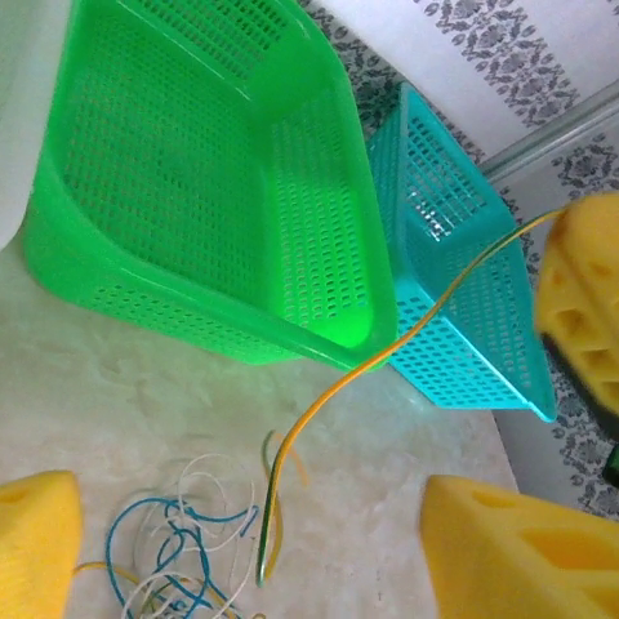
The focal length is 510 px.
**Question:** Is the green basket at (205, 209) more than 0.6 meters from the gripper's fingertips in a straight line? Answer yes or no.
**Answer:** no

**Question:** Picture-wise, does getting the teal basket at (477, 357) to the green basket at (205, 209) require moving it down or up?
**Answer:** up

**Question:** In comparison with the green basket at (205, 209), is the teal basket at (477, 357) positioned left or right in the photo?
**Answer:** right

